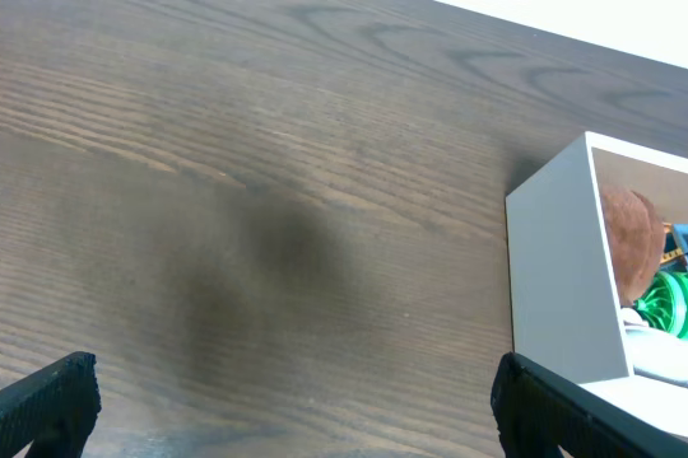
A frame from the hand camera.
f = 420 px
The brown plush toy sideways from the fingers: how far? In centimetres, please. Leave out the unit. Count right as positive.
+25.2

